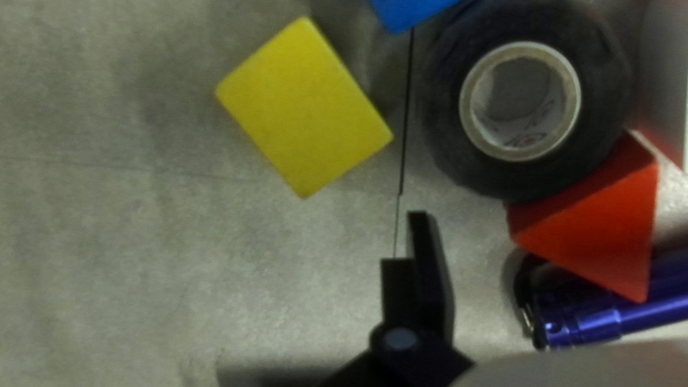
Tell me the distance between the red triangular block at (601, 222) and the blue-purple flashlight at (673, 291). A rough figure will do. Spell it out.
Five centimetres

How far does the yellow block at (304, 109) sit from the black tape roll at (604, 92)? A rough figure will do. Spell it out.
Eight centimetres

Judging by the image, how wide do you think the yellow block at (304, 109) is? A rough figure will do. Spell it out.
Three centimetres

